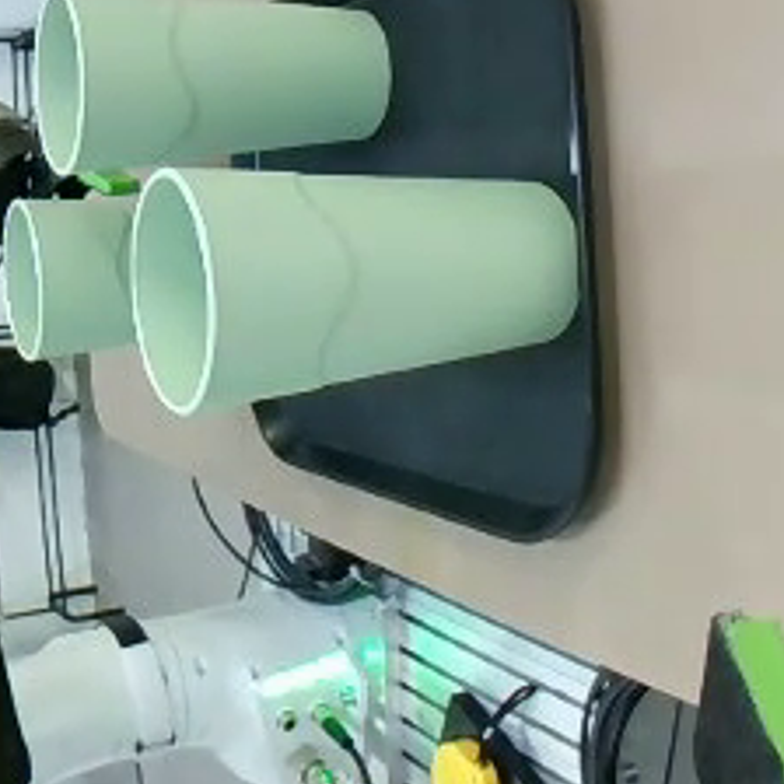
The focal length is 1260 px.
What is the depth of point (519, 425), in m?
0.530
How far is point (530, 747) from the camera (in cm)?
78.8
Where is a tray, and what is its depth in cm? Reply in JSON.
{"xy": [484, 442], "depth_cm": 55.8}
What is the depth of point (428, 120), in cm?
58.0
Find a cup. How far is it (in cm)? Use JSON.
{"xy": [285, 285], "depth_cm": 41.7}
